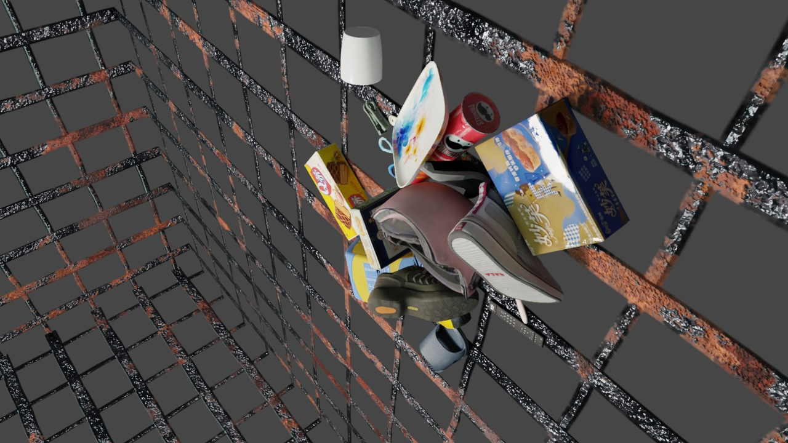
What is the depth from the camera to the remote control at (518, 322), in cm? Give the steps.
Edge pixels: (488, 304), (543, 343)
Actual span across the line of sight ~ 13.6 cm
Span in the image = sqrt((543 - 488)**2 + (343 - 304)**2) = 67 px
Focal length ~ 560 px
Depth = focal length * actual span / span in the image = 560 * 13.6 / 67 = 113.7 cm
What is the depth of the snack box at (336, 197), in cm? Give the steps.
Edge pixels: (312, 155), (357, 234)
Actual span across the line of sight ~ 23.2 cm
Span in the image = sqrt((357 - 312)**2 + (234 - 155)**2) = 91 px
Depth = focal length * actual span / span in the image = 560 * 23.2 / 91 = 142.8 cm
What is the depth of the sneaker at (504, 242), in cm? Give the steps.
Edge pixels: (480, 183), (559, 302)
Actual span across the line of sight ~ 24.3 cm
Span in the image = sqrt((559 - 480)**2 + (302 - 183)**2) = 143 px
Depth = focal length * actual span / span in the image = 560 * 24.3 / 143 = 95.2 cm
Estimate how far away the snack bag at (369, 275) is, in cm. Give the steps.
Edge pixels: (352, 294), (412, 254)
Actual span across the line of sight ~ 17.8 cm
Span in the image = sqrt((412 - 352)**2 + (294 - 254)**2) = 72 px
Depth = focal length * actual span / span in the image = 560 * 17.8 / 72 = 138.4 cm
